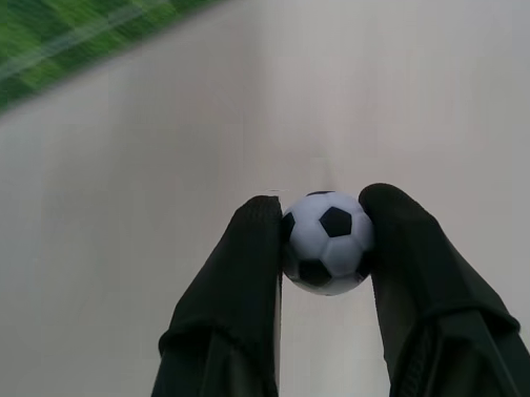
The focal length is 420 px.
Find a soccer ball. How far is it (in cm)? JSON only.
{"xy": [327, 229], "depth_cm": 8.2}
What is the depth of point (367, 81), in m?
0.181
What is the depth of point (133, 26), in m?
0.181
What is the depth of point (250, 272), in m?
0.066
